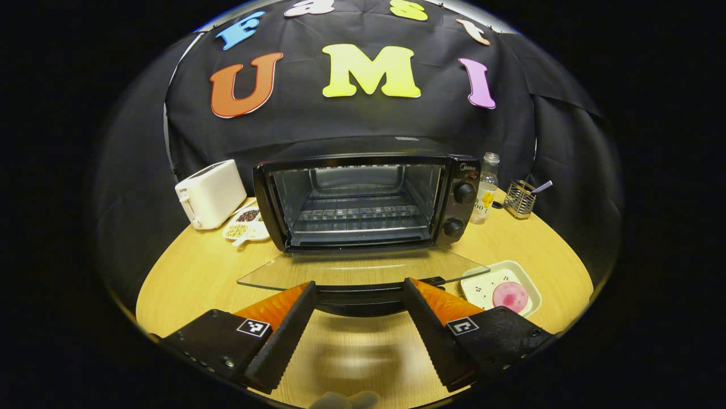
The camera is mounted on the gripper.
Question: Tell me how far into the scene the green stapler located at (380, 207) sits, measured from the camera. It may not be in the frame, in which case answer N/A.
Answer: N/A

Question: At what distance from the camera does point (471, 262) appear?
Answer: Roughly 10.4 inches.

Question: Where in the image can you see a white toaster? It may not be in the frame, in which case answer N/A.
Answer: (211, 193)

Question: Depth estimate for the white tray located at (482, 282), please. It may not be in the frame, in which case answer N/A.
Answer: Its depth is about 8.6 inches.

